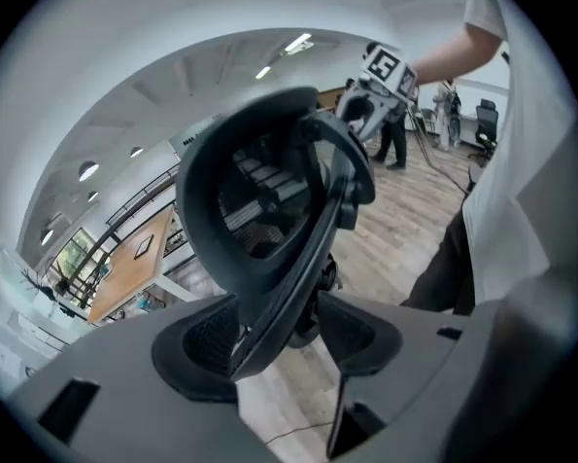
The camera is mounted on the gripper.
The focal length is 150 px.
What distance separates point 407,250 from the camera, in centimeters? 106.2 centimeters
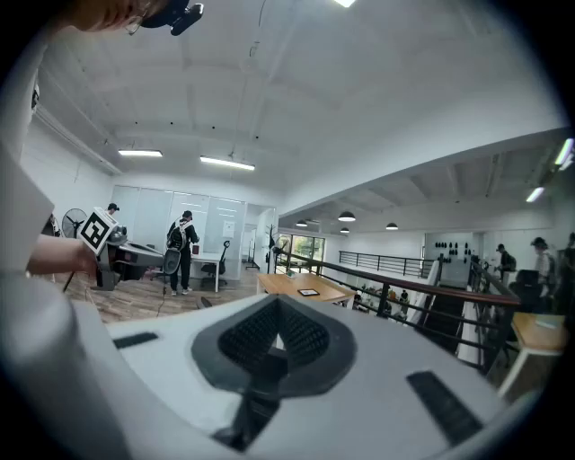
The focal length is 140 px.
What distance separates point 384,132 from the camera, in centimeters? 127.6 centimeters
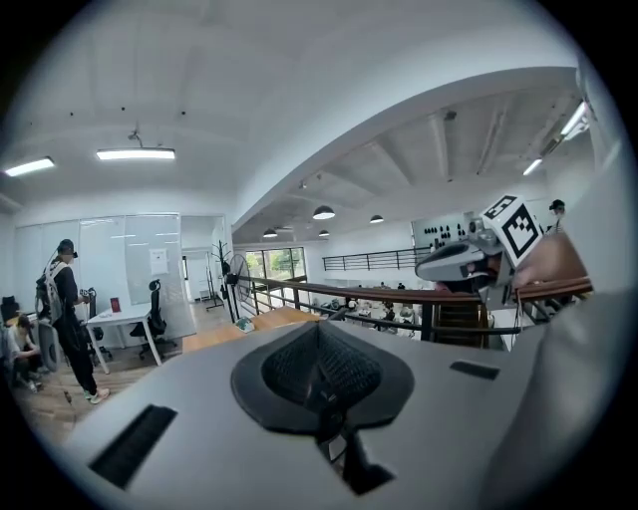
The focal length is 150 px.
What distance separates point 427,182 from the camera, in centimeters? 455.7 centimeters
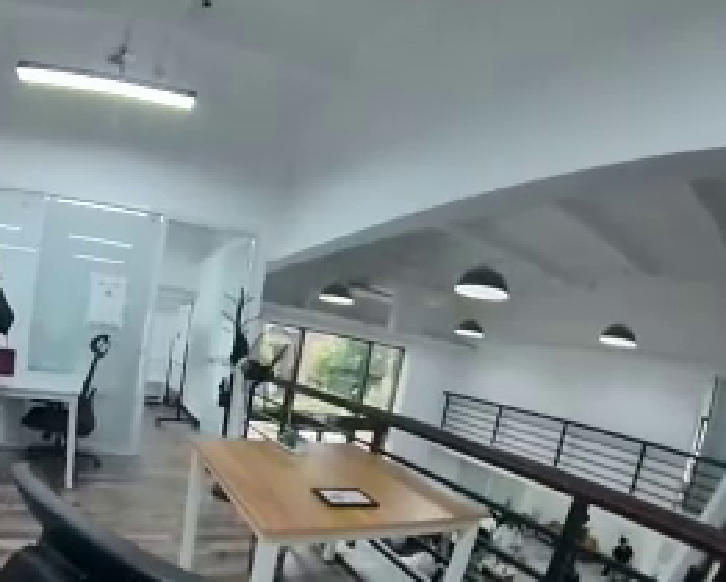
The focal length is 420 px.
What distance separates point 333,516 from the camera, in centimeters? 120.5 centimeters
